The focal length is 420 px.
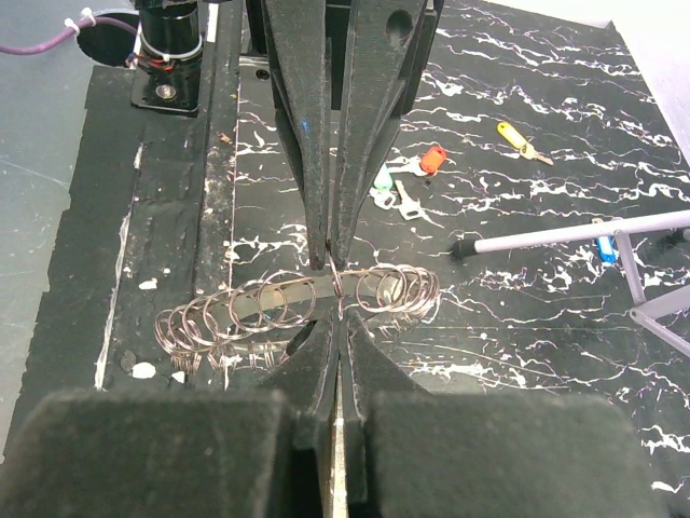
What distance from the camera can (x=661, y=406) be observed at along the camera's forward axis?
18.05 inches

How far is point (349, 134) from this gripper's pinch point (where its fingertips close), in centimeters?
6.3

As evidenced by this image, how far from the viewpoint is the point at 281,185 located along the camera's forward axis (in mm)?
457

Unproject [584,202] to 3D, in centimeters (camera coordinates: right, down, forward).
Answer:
(32.6, -8.3, 57.1)

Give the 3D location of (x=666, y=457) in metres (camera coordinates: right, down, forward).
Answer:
(0.333, 0.200, 0.433)

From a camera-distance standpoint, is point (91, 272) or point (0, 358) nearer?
point (0, 358)

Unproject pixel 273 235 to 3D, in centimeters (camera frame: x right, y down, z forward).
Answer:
(-7.3, -2.8, 42.8)

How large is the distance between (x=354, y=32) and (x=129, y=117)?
1.326 ft

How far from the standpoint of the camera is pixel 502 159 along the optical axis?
0.565 meters

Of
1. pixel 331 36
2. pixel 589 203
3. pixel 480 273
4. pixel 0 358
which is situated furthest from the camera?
pixel 589 203

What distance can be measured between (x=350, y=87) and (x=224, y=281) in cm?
30.0

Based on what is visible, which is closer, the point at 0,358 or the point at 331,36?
the point at 331,36

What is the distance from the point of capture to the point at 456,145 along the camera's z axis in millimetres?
553

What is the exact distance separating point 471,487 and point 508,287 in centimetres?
47.9

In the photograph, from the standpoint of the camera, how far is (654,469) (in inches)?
16.63

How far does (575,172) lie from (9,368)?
67.6 cm

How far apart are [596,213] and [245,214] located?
1.520ft

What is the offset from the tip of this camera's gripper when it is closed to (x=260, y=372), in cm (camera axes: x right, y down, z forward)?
(-7.3, 7.5, 21.8)

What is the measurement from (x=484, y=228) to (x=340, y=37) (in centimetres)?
39.1

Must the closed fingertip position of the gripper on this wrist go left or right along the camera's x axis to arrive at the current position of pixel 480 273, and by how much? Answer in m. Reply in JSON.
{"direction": "right", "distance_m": 0.152}

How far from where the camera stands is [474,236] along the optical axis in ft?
1.622

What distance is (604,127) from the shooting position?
0.658 metres

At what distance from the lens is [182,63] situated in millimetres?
484

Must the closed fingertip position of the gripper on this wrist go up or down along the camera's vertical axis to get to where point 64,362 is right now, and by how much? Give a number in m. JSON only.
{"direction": "down", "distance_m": 0.058}

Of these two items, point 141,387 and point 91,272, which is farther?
point 91,272

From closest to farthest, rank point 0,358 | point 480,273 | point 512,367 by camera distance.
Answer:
1. point 0,358
2. point 512,367
3. point 480,273

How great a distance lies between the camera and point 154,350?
1.169 feet
